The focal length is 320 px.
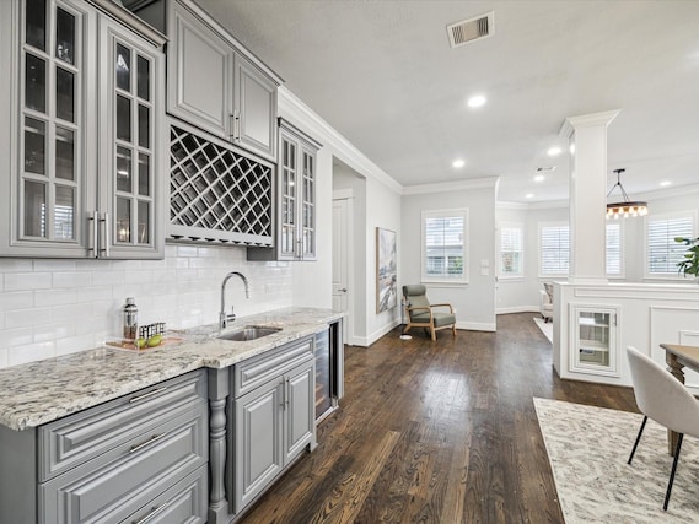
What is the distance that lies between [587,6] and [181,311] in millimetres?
3174

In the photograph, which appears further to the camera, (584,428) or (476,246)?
(476,246)

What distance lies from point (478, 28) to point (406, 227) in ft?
15.1

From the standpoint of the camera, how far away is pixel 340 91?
296 centimetres

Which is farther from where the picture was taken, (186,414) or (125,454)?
(186,414)

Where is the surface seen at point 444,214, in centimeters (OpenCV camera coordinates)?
(188, -95, 636)

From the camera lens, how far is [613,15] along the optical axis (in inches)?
79.8

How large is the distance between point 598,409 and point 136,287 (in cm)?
385

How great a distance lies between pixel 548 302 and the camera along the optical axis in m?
7.00

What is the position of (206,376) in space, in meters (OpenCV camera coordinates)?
(-0.68, 0.54, 1.53)

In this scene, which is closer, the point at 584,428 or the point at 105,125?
the point at 105,125

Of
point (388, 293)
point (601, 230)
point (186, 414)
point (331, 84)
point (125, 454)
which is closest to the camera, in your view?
point (125, 454)

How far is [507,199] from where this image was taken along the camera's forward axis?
8.04 metres

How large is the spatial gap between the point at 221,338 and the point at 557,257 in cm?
879

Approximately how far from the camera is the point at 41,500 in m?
0.98

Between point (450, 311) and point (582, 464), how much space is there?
13.9 ft

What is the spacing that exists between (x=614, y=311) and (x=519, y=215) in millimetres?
5667

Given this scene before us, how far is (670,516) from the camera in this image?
1.68 metres

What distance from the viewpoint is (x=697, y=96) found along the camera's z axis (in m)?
3.05

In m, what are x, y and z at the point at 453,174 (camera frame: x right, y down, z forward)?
(1.90, -1.59, 5.82)

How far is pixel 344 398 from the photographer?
3200 mm

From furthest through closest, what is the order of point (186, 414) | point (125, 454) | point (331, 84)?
point (331, 84) → point (186, 414) → point (125, 454)

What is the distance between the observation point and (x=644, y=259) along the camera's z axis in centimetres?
724
